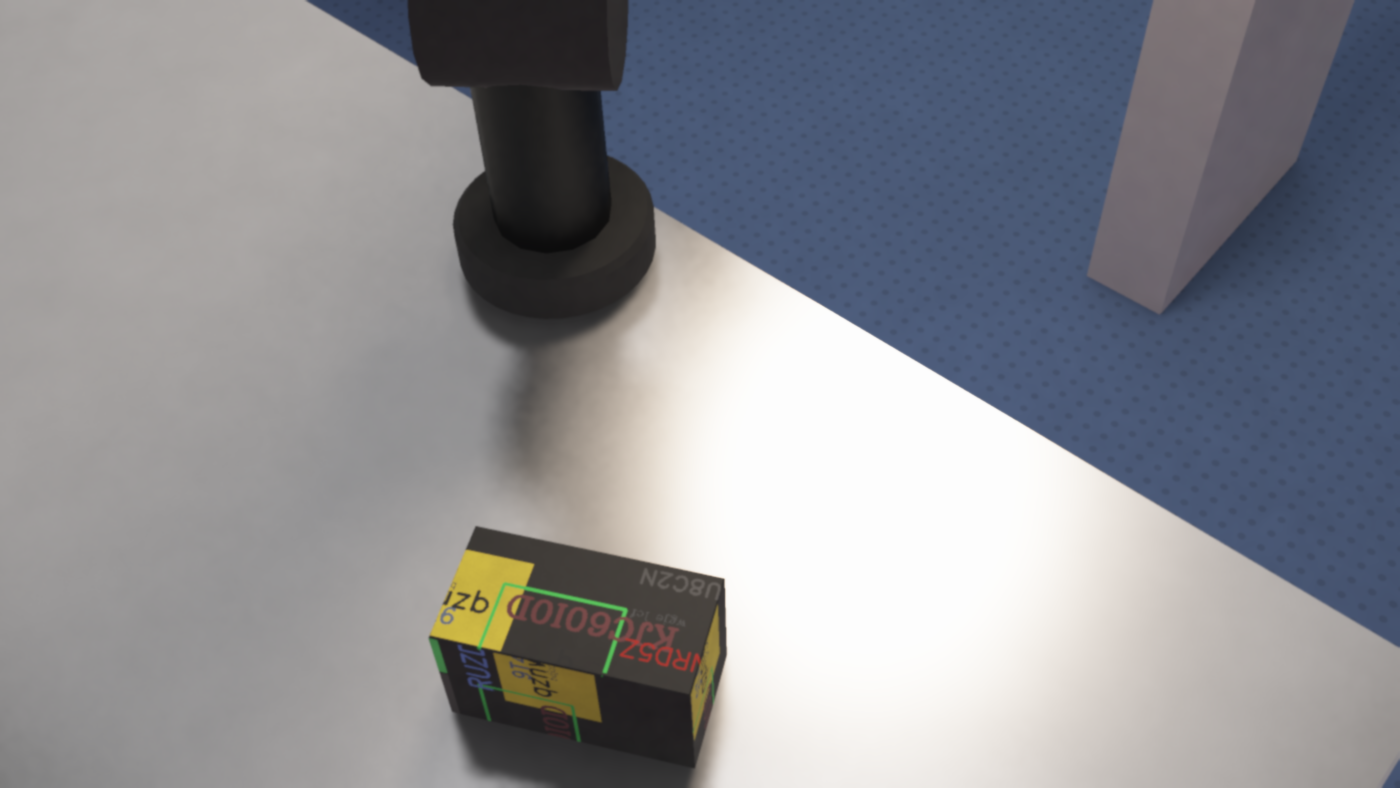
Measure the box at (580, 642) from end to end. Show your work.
Actual size: about 14.2 cm
Edge pixels: (440, 610), (720, 675)
Apparent size = sqrt((720 - 440)^2 + (675 - 610)^2) = 287 px
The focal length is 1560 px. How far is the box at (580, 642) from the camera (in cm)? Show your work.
Depth = focal length * actual size / apparent size = 1560 * 14.2 / 287 = 77.2 cm
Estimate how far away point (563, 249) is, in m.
0.964
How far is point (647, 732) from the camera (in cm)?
76.5
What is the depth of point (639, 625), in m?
0.748
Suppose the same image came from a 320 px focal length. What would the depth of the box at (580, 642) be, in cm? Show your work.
Depth = focal length * actual size / apparent size = 320 * 14.2 / 287 = 15.8 cm
